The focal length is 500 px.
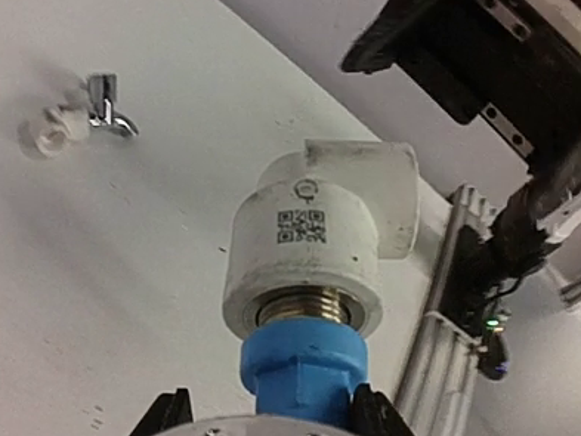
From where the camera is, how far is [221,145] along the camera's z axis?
588 millimetres

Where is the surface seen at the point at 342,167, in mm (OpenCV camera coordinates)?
(14, -13, 132)

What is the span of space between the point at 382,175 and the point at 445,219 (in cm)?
68.2

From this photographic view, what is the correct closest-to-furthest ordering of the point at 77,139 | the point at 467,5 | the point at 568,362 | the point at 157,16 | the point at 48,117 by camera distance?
1. the point at 467,5
2. the point at 48,117
3. the point at 77,139
4. the point at 157,16
5. the point at 568,362

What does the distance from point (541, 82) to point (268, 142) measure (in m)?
0.454

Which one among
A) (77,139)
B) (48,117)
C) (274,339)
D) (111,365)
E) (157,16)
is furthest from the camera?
(157,16)

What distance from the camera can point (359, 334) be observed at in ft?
0.383

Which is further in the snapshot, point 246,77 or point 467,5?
point 246,77

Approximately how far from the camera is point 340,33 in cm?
75.5

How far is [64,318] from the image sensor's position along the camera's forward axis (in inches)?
14.88

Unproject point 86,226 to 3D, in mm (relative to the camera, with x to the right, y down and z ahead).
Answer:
(-185, 11, 433)

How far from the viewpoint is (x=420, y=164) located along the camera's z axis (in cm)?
82.3

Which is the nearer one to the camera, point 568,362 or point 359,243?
point 359,243

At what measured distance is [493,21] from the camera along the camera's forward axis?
215 mm

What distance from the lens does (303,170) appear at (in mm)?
132

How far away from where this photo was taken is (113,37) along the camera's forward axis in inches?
22.86

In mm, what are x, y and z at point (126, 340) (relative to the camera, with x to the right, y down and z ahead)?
(-136, 105, 400)

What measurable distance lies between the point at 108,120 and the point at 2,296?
0.699 ft

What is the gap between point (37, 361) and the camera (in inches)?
13.66

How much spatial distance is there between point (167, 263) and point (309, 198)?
366 mm

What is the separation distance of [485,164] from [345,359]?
75.5cm

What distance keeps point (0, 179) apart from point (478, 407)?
58.6 centimetres

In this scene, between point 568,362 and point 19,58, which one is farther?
point 568,362
